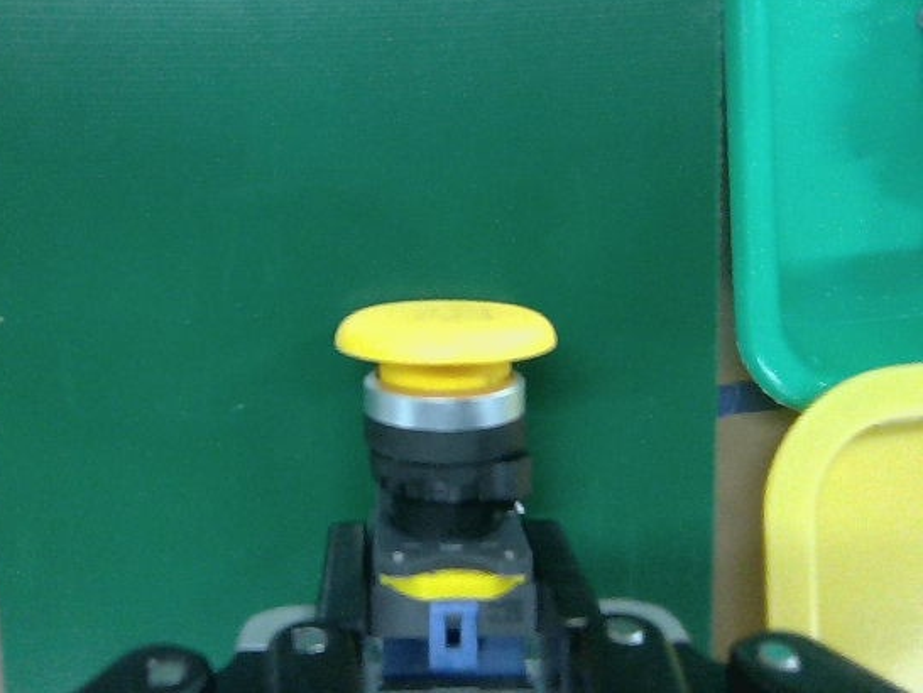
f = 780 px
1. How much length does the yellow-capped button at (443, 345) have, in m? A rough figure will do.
roughly 0.04 m
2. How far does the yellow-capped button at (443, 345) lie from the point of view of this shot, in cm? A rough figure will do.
roughly 13 cm
